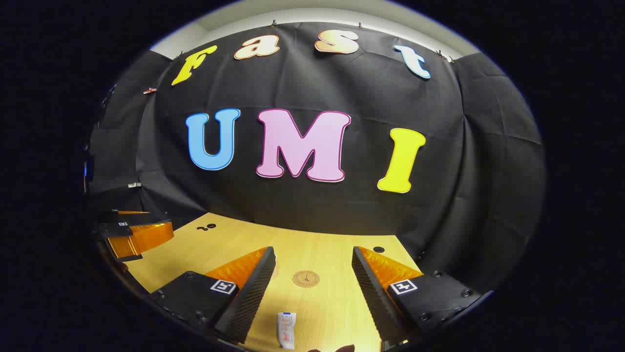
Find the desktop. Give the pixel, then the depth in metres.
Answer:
[234,244], 0.558 metres

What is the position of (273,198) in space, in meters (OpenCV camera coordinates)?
(-0.174, 0.093, 0.674)

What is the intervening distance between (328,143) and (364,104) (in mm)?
219

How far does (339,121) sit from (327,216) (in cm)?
45.2

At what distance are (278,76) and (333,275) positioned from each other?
841 millimetres

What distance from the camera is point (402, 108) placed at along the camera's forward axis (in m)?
0.484

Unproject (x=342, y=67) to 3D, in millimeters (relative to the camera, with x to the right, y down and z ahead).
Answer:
(112, -486, 446)

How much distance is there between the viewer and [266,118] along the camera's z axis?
1.772 feet

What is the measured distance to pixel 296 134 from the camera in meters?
0.559

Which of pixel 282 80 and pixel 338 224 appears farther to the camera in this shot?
pixel 338 224

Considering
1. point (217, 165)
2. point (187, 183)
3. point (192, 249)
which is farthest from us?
point (187, 183)

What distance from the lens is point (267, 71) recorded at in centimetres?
46.0

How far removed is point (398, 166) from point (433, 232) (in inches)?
20.99

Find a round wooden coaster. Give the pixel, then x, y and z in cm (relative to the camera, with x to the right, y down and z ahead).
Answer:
(306, 278), at (-2.2, 36.3, 41.6)

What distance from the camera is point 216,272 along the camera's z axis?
3.24 inches

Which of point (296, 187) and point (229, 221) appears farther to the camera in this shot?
point (229, 221)

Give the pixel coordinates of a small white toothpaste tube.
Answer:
(286,330)

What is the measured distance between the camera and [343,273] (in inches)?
17.58

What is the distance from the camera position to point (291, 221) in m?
0.720

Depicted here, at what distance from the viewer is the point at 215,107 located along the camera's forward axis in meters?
0.523
